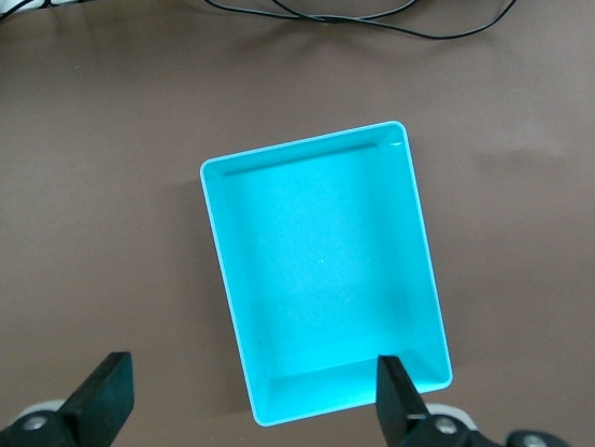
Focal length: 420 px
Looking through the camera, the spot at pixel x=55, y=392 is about 58.0 centimeters away.
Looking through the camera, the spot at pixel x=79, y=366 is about 58.0 centimeters away.
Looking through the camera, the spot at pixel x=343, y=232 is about 58.4 centimeters away.
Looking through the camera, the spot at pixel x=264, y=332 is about 58.8 centimeters away.
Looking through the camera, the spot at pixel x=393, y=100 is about 57.8 centimeters away.
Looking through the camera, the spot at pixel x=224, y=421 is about 59.2 centimeters away.
